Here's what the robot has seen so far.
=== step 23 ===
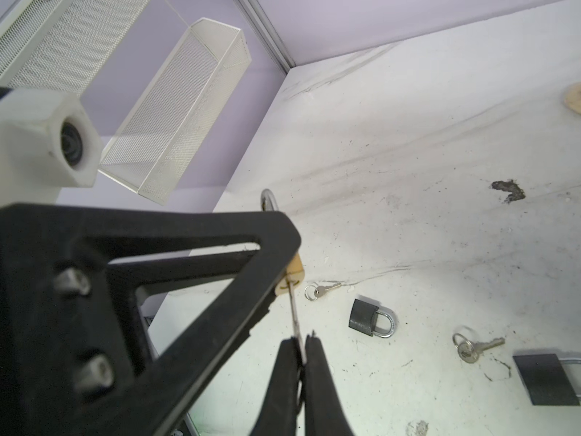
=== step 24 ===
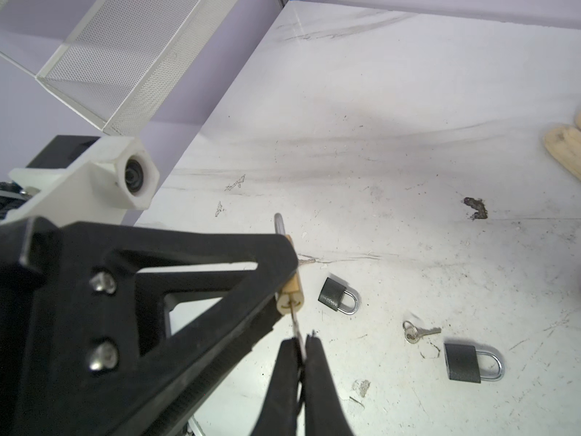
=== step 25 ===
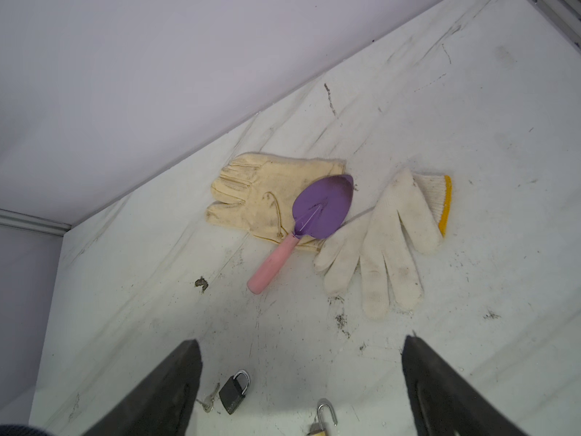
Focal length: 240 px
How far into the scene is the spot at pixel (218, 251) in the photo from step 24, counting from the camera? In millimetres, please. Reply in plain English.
The spot at pixel (218, 251) in the photo from step 24 is at a depth of 92 millimeters.
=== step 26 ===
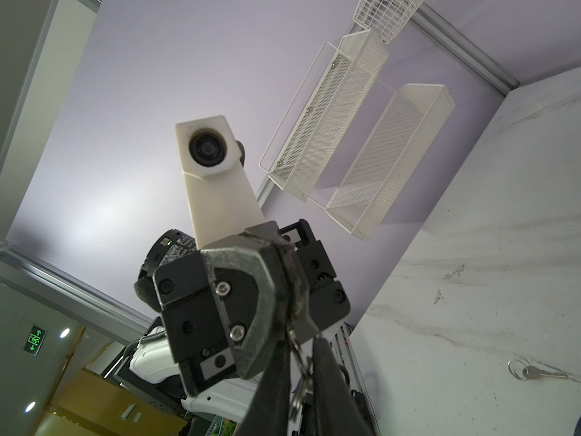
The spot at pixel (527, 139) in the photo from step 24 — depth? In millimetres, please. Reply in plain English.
The z-distance from the camera to the spot at pixel (527, 139) in the photo from step 24 is 296 millimeters.
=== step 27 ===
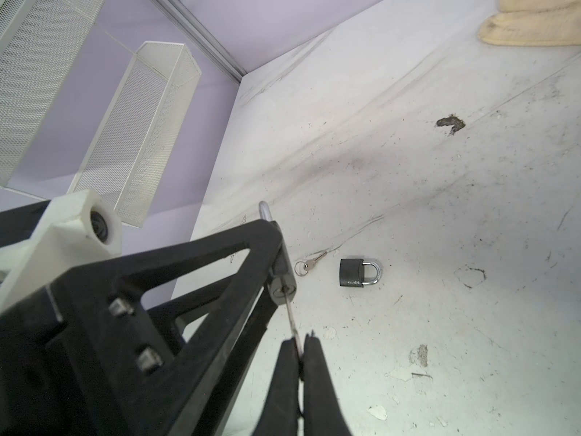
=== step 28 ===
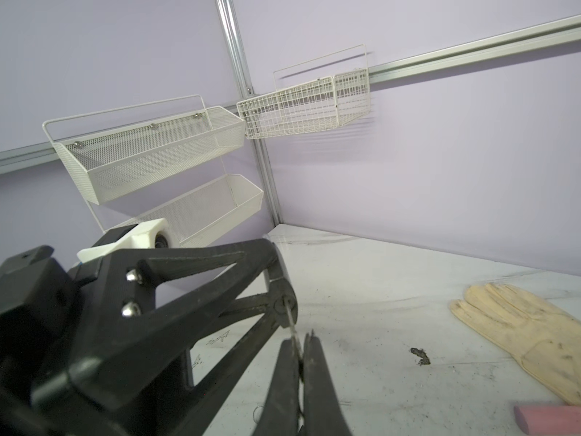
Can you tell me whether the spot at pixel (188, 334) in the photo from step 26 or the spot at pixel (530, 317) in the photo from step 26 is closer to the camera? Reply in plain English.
For the spot at pixel (188, 334) in the photo from step 26 versus the spot at pixel (530, 317) in the photo from step 26, closer to the camera is the spot at pixel (188, 334) in the photo from step 26.
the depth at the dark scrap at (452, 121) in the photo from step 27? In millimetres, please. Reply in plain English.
The z-distance from the camera to the dark scrap at (452, 121) in the photo from step 27 is 286 millimeters.
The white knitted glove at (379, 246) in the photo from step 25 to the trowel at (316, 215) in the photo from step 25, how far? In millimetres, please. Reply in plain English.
The white knitted glove at (379, 246) in the photo from step 25 and the trowel at (316, 215) in the photo from step 25 are 91 millimeters apart.
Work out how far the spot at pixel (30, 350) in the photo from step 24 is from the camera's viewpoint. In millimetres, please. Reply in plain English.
The spot at pixel (30, 350) in the photo from step 24 sits 66 millimeters from the camera.
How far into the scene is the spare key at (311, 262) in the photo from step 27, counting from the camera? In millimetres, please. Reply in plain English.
The z-distance from the camera to the spare key at (311, 262) in the photo from step 27 is 352 millimeters.
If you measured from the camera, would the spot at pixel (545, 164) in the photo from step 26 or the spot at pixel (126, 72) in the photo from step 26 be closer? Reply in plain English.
Of the spot at pixel (545, 164) in the photo from step 26 and the spot at pixel (126, 72) in the photo from step 26, the camera is closer to the spot at pixel (545, 164) in the photo from step 26.
